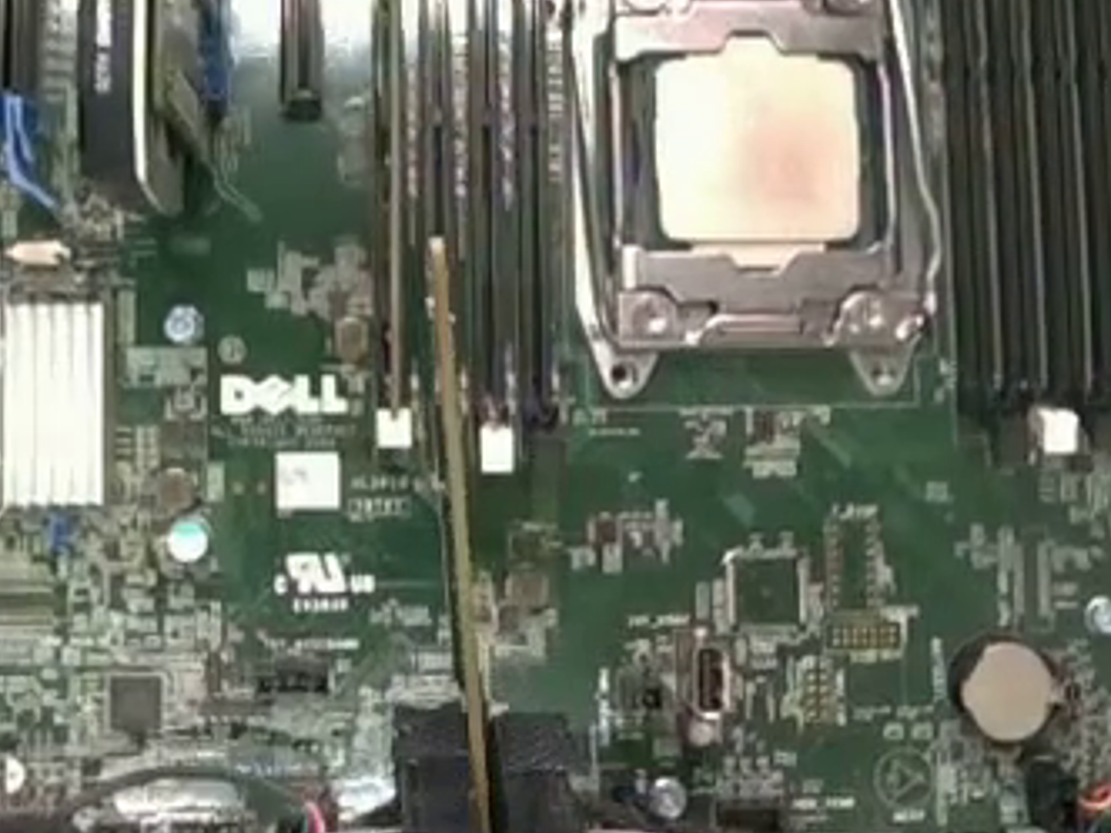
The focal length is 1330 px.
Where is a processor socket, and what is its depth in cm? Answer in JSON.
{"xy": [737, 162], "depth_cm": 27.9}
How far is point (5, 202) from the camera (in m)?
0.280
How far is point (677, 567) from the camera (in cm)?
27.9
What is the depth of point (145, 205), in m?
0.232
